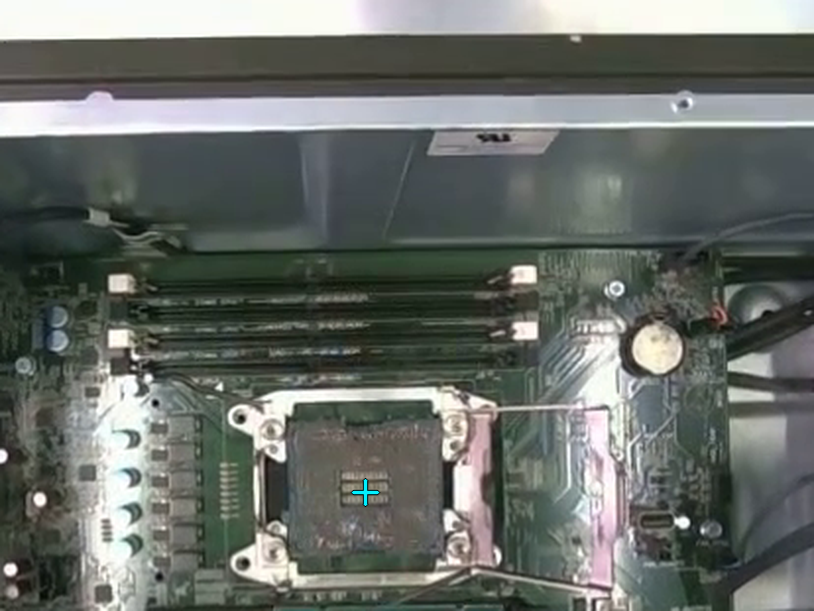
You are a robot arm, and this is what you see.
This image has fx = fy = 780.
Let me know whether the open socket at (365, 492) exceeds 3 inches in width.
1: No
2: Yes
2
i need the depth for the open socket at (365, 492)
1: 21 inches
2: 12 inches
2
